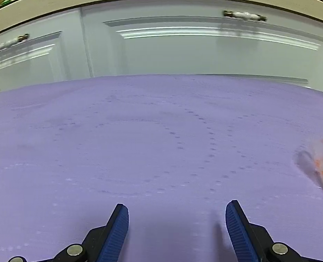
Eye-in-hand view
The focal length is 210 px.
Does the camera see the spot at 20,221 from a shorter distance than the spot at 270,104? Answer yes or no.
Yes.
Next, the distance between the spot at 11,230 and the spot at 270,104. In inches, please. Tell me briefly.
Roughly 12.2 inches in a straight line.
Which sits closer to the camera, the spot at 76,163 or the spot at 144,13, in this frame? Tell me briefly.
It looks like the spot at 76,163 is nearer.
